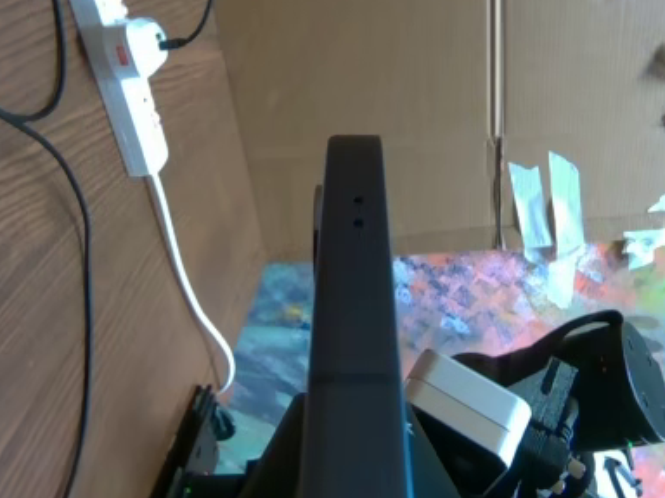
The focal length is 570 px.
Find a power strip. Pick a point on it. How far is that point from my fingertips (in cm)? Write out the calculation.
Where the fingertips would meet: at (354, 423), depth: about 9.5 cm
Power strip: at (122, 38), depth: about 49.3 cm
Ahead = object depth - fingertip depth = 49.3 - 9.5 = 39.8 cm
Right of the fingertips: about -20.8 cm
Down from the fingertips: about -19.7 cm
Straight-line distance = sqrt(ahead^2 + right^2 + down^2) = sqrt(39.8^2 + (-20.8)^2 + (-19.7)^2) = 49.0 cm
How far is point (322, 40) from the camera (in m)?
0.882
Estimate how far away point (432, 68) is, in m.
0.891
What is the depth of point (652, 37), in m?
0.850
